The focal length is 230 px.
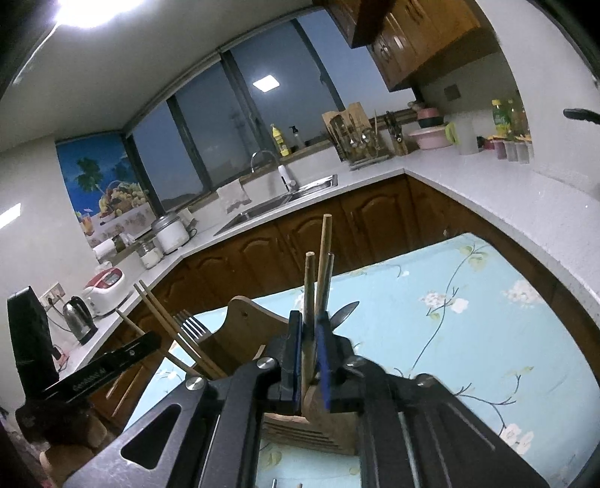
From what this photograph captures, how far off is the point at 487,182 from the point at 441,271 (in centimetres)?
37.1

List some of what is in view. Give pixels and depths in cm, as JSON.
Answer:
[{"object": "fork", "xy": [191, 324], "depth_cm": 23.2}, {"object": "wooden holder", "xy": [318, 424], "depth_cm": 13.7}]

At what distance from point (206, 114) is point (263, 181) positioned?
35.77 inches

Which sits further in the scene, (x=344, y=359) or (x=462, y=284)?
(x=462, y=284)

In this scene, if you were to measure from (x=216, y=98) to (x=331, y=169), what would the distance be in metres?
1.25

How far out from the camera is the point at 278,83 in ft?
4.94

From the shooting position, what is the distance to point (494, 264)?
0.31 metres

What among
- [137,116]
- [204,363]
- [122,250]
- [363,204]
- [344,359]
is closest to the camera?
[344,359]

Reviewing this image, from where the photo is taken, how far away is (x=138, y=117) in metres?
1.61

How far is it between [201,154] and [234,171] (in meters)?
0.40

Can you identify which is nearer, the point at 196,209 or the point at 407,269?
the point at 407,269

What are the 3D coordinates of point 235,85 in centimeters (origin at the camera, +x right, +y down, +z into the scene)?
(-59.6, -148.3, 152.0)

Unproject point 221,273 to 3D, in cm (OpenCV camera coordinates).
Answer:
(-53.8, 10.9, 142.5)

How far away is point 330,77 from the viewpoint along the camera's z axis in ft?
4.66

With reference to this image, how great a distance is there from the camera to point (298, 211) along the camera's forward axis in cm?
119.3

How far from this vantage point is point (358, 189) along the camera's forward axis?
43.46 inches

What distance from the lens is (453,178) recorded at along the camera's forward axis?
24.15 inches

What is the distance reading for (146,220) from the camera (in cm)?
192.2
